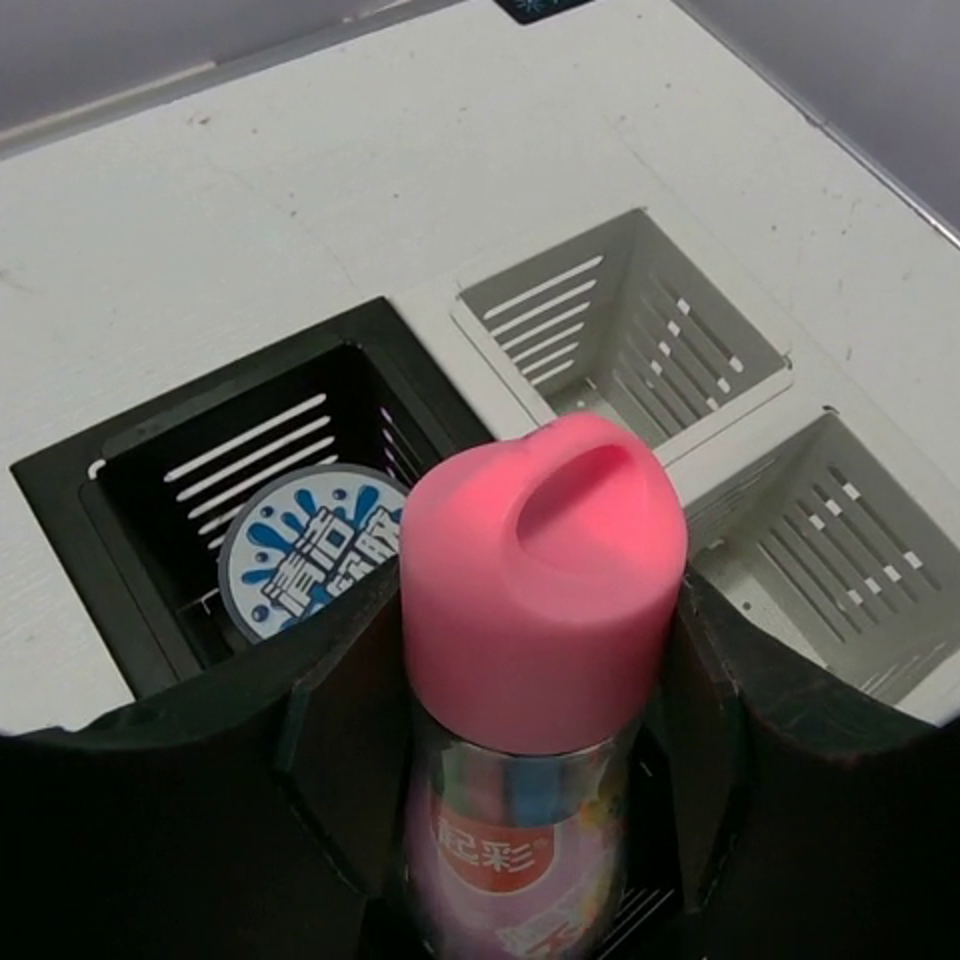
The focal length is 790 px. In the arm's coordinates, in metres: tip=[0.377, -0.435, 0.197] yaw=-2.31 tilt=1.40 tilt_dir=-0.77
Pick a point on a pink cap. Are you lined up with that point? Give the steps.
Pink cap: pixel (543, 581)
Where the gripper would land if it went straight down: (538, 575)
Offset right in the image ~ -0.004 m
Offset up in the image ~ -0.016 m
Image right, in the arm's axes = (cos(yaw), sin(yaw)) = (cos(-2.31), sin(-2.31)) = (-0.674, -0.739)
Image up, in the arm's axes = (-sin(yaw), cos(yaw)) = (0.739, -0.674)
Move = offset right * image right + offset up * image up = -0.004 * (-0.674, -0.739) + (-0.016) * (0.739, -0.674) = (-0.009, 0.014) m
Goal = tip + move = (0.377, -0.435) + (-0.009, 0.014) = (0.368, -0.421) m
Length of the move = sqrt((-0.009)**2 + 0.014**2) = 0.017 m
Lined up (within 0.02 m)? 0.017 < 0.02, so yes
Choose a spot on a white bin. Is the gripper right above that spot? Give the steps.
White bin: pixel (623, 321)
Where the gripper would land if it went straight down: (538, 575)
Offset right in the image ~ 0.045 m
Offset up in the image ~ 0.149 m
Image right, in the arm's axes = (cos(yaw), sin(yaw)) = (cos(-2.31), sin(-2.31)) = (-0.674, -0.739)
Image up, in the arm's axes = (-sin(yaw), cos(yaw)) = (0.739, -0.674)
Move = offset right * image right + offset up * image up = 0.045 * (-0.674, -0.739) + 0.149 * (0.739, -0.674) = (0.080, -0.134) m
Goal = tip + move = (0.377, -0.435) + (0.080, -0.134) = (0.457, -0.569) m
Length of the move = sqrt(0.080**2 + (-0.134)**2) = 0.156 m
Lined up (within 0.02 m)? 0.156 >= 0.02, so no
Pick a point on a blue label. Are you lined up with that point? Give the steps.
Blue label: pixel (313, 571)
Where the gripper would land if it went straight down: (538, 575)
Offset right in the image ~ -0.053 m
Offset up in the image ~ 0.031 m
Image right, in the arm's axes = (cos(yaw), sin(yaw)) = (cos(-2.31), sin(-2.31)) = (-0.674, -0.739)
Image up, in the arm's axes = (-sin(yaw), cos(yaw)) = (0.739, -0.674)
Move = offset right * image right + offset up * image up = -0.053 * (-0.674, -0.739) + 0.031 * (0.739, -0.674) = (0.059, 0.018) m
Goal = tip + move = (0.377, -0.435) + (0.059, 0.018) = (0.436, -0.417) m
Length of the move = sqrt(0.059**2 + 0.018**2) = 0.062 m
Lined up (within 0.02 m)? 0.062 >= 0.02, so no
